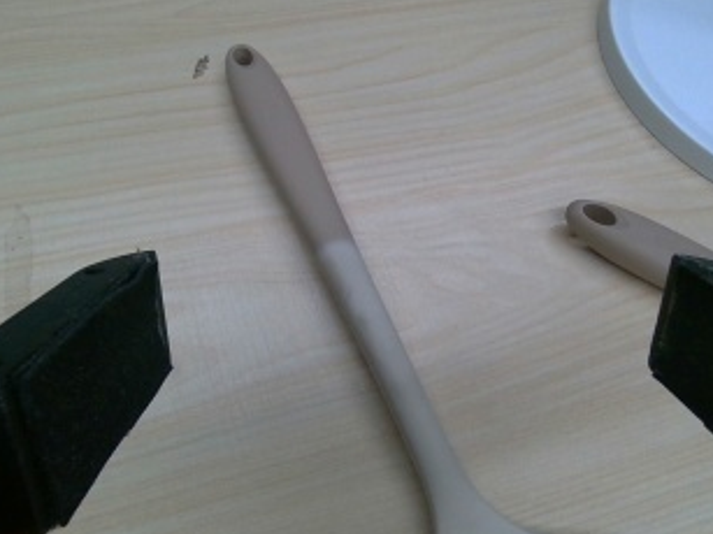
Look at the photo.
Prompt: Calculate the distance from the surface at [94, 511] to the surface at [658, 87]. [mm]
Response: 293 mm.

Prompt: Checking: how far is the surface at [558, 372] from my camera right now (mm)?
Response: 186 mm.

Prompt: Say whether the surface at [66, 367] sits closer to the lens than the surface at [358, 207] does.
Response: Yep.

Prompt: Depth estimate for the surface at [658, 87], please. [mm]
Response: 238 mm.

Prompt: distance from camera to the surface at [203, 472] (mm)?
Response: 168 mm.

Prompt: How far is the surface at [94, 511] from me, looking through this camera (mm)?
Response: 161 mm.

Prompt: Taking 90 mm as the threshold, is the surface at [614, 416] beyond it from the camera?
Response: Yep.

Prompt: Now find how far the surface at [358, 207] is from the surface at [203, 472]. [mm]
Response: 117 mm.

